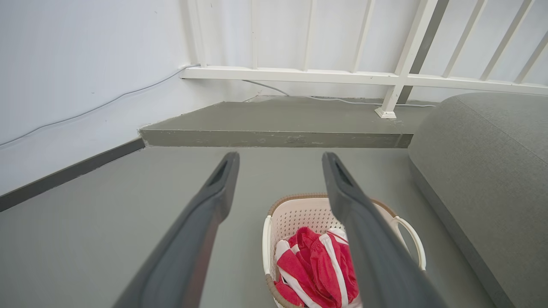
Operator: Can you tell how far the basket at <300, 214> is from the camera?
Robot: 19.8 inches
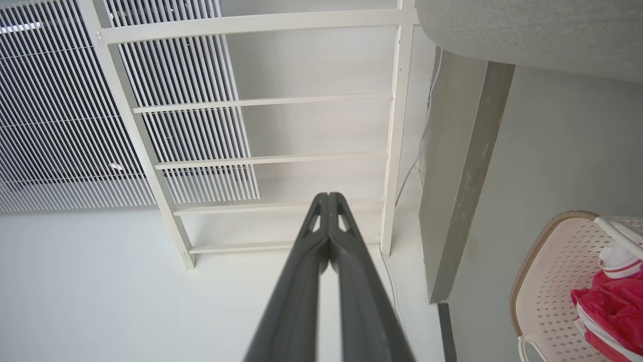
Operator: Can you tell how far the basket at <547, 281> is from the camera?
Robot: 16.3 inches
